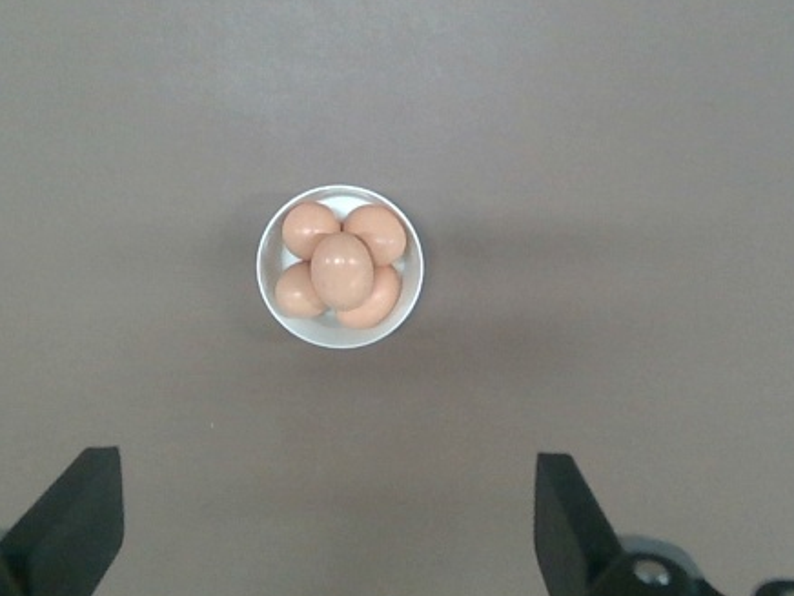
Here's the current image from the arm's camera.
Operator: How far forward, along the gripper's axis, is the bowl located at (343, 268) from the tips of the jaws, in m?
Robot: 0.320 meters
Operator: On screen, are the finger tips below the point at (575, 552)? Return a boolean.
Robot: false
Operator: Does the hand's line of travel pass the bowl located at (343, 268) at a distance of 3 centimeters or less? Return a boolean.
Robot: true
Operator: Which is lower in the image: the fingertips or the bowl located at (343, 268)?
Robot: the fingertips
